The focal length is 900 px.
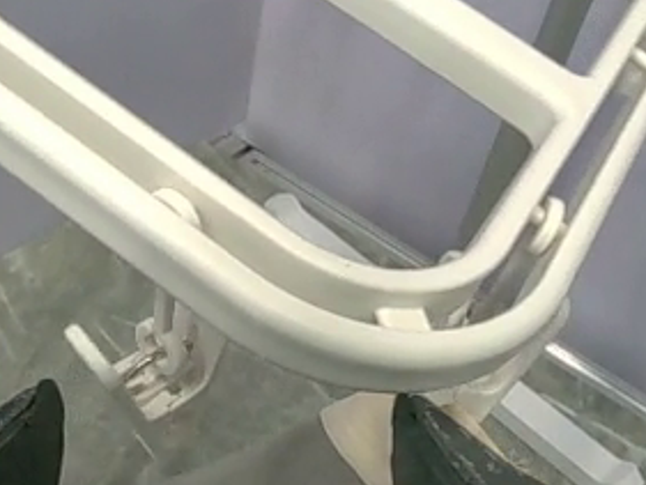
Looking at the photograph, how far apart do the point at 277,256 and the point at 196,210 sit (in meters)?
0.015

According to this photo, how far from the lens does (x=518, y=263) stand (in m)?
0.159

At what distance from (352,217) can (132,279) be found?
23.2 centimetres

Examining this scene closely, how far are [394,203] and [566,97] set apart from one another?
0.678 meters

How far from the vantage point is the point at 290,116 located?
88.2 cm

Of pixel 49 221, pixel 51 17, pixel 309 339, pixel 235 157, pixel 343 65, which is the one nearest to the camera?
pixel 309 339

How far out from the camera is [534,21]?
2.281 ft

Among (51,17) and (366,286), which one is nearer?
(366,286)

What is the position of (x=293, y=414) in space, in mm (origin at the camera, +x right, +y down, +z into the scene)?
(-22, 127, 654)

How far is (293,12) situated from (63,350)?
0.372 metres

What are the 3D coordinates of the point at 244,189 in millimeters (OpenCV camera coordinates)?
(-73, -48, 832)

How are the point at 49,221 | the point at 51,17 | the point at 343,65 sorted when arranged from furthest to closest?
the point at 343,65
the point at 49,221
the point at 51,17

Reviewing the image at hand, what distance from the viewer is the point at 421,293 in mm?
141

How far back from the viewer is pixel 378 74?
0.801 metres

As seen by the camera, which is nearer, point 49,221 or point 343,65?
point 49,221

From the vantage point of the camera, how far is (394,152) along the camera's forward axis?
0.832 metres

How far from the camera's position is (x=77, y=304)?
0.691m

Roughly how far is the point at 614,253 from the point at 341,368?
0.655 meters

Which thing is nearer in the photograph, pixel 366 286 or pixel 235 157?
pixel 366 286

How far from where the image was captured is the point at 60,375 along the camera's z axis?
637mm

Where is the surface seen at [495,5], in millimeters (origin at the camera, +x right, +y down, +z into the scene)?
(130, -179, 707)

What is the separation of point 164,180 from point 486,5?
0.614m

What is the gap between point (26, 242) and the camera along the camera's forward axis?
728 mm
